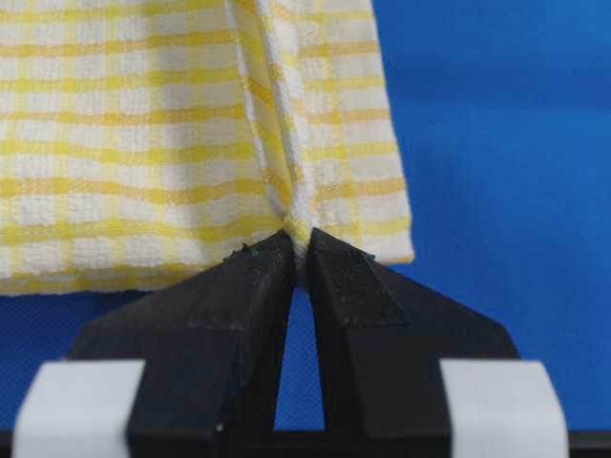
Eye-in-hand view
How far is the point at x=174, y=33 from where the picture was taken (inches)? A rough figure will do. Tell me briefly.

Somewhere near 8 inches.

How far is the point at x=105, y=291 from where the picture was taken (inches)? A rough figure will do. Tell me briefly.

Somewhere near 7 inches.

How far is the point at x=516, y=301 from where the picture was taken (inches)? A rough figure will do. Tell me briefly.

Somewhere near 8 inches.

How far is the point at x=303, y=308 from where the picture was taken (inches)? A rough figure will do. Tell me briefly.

Somewhere near 7 inches.

